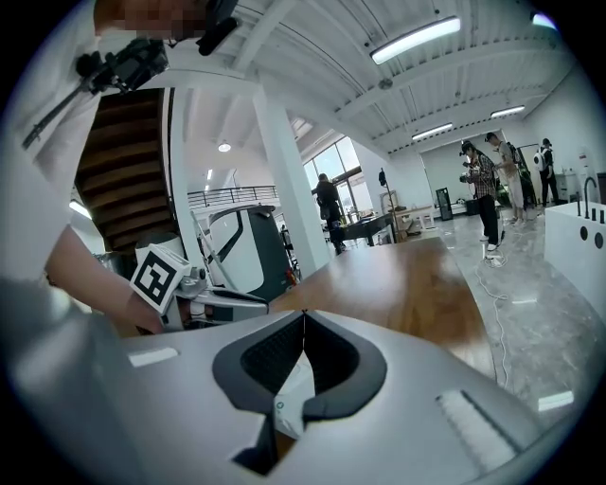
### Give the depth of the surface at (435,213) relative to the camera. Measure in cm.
393.4 centimetres

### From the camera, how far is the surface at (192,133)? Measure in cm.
347.8 centimetres

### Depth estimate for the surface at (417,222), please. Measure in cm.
407.8 centimetres

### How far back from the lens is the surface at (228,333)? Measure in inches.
2.9 inches

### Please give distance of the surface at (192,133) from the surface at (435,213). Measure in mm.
8860 millimetres

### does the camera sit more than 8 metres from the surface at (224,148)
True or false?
false

